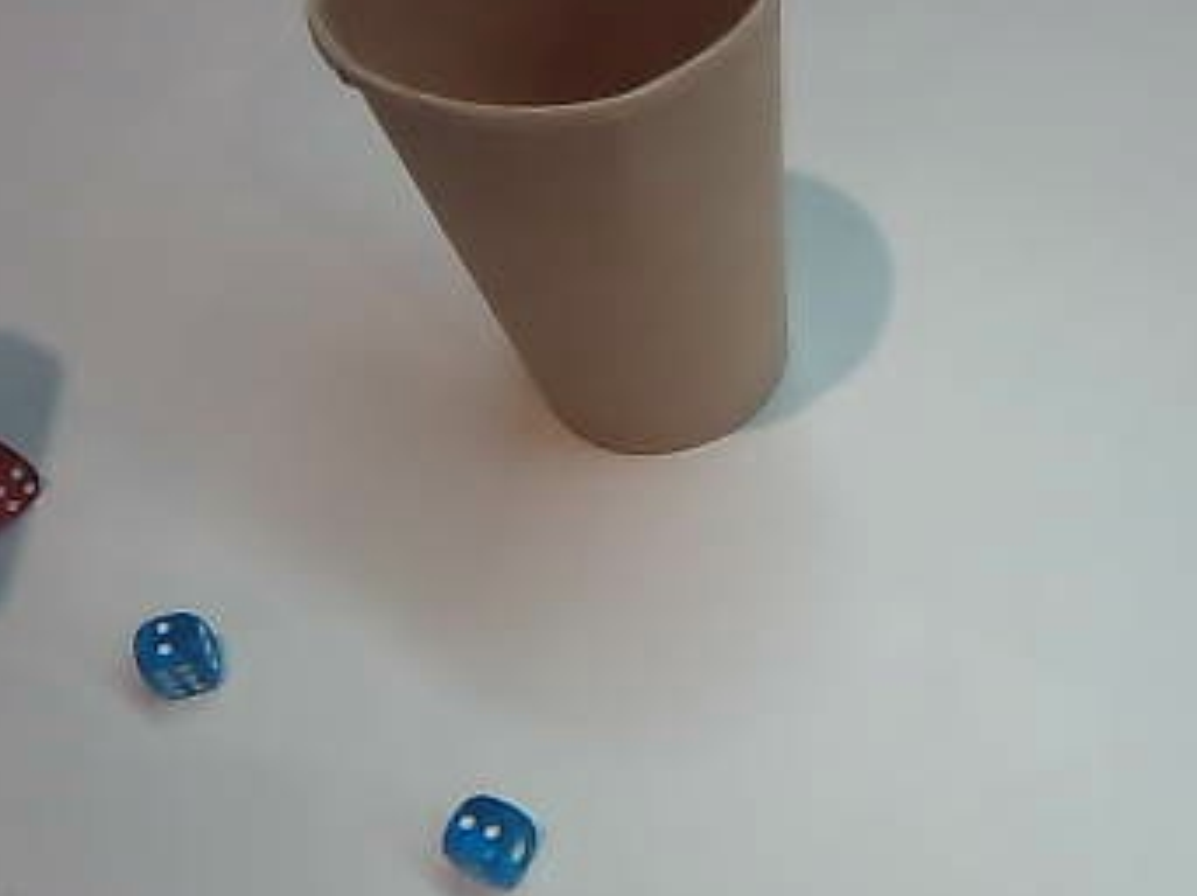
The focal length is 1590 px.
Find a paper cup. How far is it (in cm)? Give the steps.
Location: (582, 169)
Edge pixels: (385, 134), (781, 137)
Size in the image = sqrt((781 - 385)**2 + (137 - 134)**2) = 396 px
Real size ~ 6.3 cm
Depth = focal length * real size / size in the image = 1590 * 6.3 / 396 = 25.3 cm
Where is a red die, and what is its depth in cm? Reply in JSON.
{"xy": [8, 477], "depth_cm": 31.6}
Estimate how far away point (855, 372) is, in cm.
32.2
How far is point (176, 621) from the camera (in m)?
0.291
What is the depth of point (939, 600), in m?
0.292
